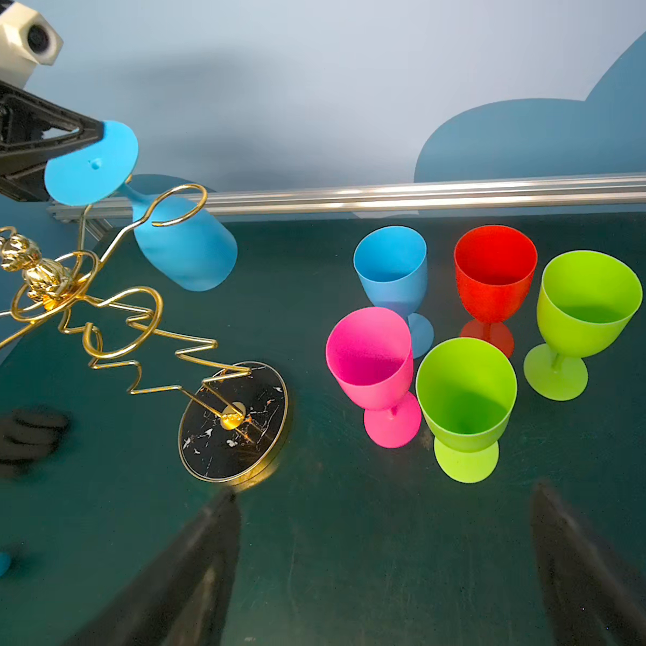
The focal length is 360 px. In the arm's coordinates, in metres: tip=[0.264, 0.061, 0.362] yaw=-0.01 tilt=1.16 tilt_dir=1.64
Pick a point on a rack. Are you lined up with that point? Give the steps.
Rack: pixel (35, 273)
Going straight down, the gripper lands at: (438, 585)
Offset right in the picture ~ -0.262 m
Offset up in the picture ~ 0.165 m
Picture right, in the arm's axes = (cos(yaw), sin(yaw)) = (cos(-0.01), sin(-0.01)) = (1.000, -0.010)
Picture up, in the arm's axes = (-sin(yaw), cos(yaw)) = (0.010, 1.000)
Move = offset right * picture right + offset up * picture up = -0.262 * (1.000, -0.010) + 0.165 * (0.010, 1.000) = (-0.260, 0.168) m
New position = tip + move = (0.264, 0.061) + (-0.260, 0.168) = (0.004, 0.229) m
Length of the move = sqrt((-0.260)**2 + 0.168**2) = 0.310 m
Lined up (within 0.02 m)? 0.310 >= 0.02, so no
